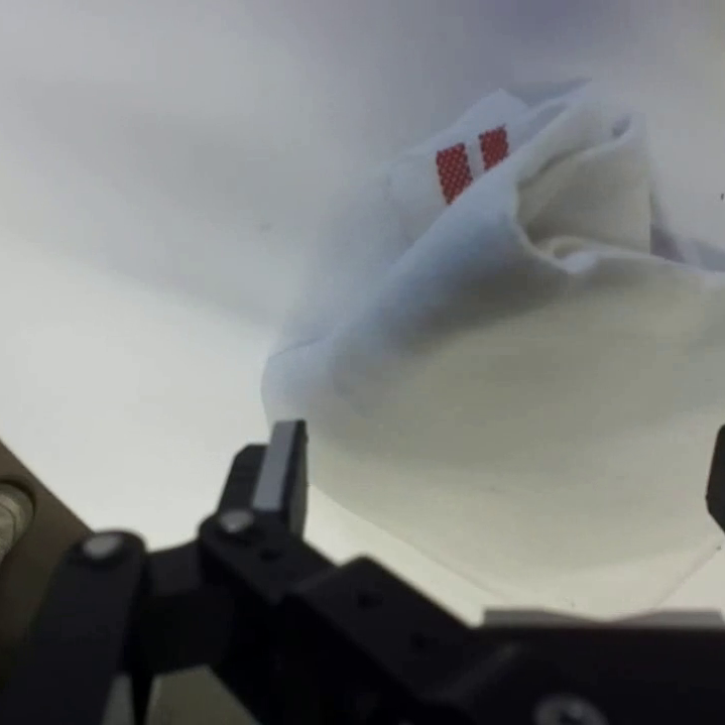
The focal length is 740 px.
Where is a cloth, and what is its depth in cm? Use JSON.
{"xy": [520, 359], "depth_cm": 22.7}
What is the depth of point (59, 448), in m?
0.268
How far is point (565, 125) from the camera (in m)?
0.205
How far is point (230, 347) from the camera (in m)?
0.251
